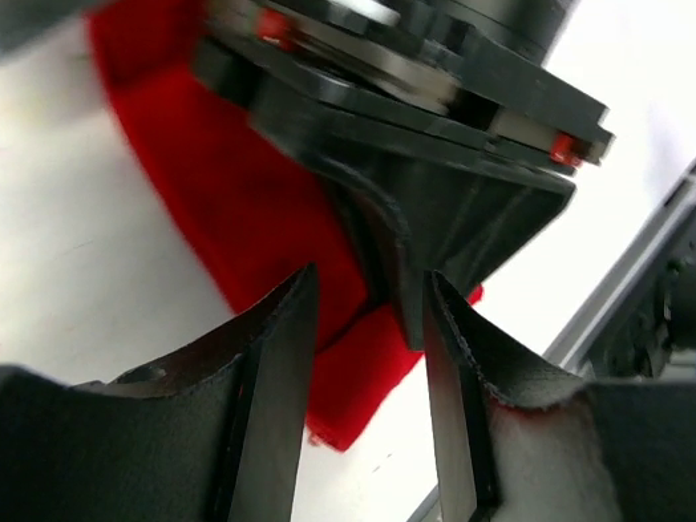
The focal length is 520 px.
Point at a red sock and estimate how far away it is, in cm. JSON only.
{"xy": [233, 202], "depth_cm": 16.8}
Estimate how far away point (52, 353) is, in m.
0.140
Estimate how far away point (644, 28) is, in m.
0.372
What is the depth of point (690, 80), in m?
0.428
